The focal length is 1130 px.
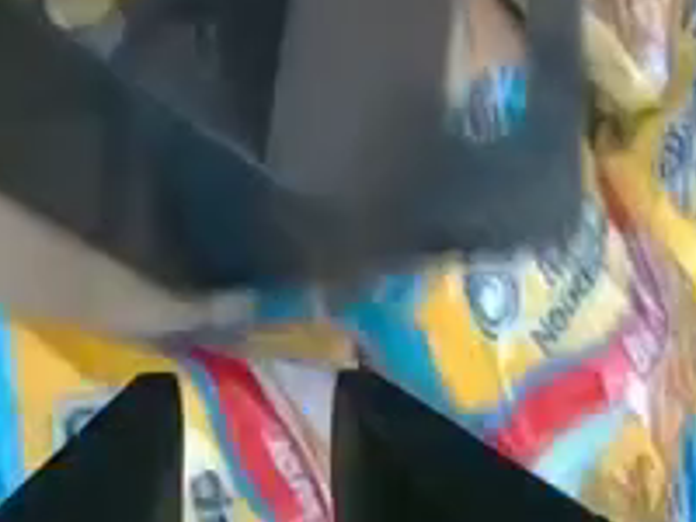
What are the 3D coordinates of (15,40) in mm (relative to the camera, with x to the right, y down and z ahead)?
(-53, -35, 174)

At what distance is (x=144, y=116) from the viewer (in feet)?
0.61

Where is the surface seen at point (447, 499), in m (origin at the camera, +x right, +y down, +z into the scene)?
(0.006, 0.016, 0.080)

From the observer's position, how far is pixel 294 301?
10.22 inches

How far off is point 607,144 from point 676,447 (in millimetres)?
126

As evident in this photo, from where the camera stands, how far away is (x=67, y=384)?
16.4 centimetres

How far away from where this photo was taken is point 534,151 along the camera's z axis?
222 millimetres

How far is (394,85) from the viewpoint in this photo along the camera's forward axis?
0.822 feet

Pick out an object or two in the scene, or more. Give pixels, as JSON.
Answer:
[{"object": "blue-and-red packet", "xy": [67, 398]}]

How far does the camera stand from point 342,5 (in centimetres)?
27.6

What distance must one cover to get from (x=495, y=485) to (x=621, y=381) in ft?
0.76

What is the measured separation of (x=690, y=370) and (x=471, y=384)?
0.307 ft

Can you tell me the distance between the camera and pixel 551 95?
231mm

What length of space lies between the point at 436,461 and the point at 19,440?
0.291ft

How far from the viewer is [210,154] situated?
0.20 meters
